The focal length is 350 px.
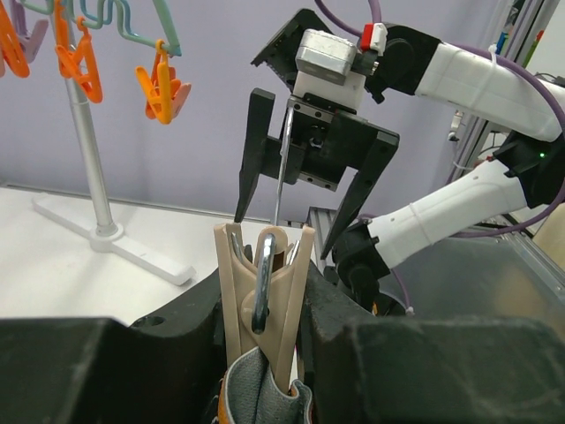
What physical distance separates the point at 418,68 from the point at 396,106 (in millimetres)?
405

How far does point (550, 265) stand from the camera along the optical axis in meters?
0.782

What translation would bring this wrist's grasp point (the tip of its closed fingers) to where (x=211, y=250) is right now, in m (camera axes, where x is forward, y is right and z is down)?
(0.494, -0.131, 0.046)

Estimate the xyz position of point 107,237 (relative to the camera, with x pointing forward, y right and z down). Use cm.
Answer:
(58.9, -30.5, 3.5)

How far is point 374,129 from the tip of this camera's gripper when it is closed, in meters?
0.195

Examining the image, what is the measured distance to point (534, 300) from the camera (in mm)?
689

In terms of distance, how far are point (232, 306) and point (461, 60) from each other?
0.360 metres

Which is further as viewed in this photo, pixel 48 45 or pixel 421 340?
pixel 48 45

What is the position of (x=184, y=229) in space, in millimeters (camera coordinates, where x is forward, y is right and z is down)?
(686, -199, 24)

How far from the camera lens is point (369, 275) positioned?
1.584ft

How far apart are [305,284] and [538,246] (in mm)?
970

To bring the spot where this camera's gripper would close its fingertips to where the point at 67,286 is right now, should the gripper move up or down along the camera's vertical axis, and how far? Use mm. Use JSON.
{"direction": "down", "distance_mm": 88}

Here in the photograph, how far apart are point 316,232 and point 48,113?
0.607m

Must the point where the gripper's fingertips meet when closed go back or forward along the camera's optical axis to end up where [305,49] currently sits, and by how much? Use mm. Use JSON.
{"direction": "forward", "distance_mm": 110}

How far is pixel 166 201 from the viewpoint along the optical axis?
2.678 feet

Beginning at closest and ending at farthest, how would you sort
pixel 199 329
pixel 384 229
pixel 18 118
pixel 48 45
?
pixel 199 329 → pixel 384 229 → pixel 48 45 → pixel 18 118

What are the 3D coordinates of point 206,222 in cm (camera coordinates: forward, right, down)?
(71.7, -16.4, 1.1)

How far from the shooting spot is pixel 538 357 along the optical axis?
31 millimetres

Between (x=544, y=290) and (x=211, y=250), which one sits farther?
(x=544, y=290)

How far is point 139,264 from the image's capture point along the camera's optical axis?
574mm

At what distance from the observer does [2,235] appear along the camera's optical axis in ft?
1.900

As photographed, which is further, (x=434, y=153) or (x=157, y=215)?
(x=434, y=153)

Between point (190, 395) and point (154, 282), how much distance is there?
52.9 centimetres

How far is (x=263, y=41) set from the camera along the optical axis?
0.640 meters

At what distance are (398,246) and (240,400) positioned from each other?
16.74 inches

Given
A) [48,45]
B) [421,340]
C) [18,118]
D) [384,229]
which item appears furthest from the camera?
[18,118]

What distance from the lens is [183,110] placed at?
70.5cm
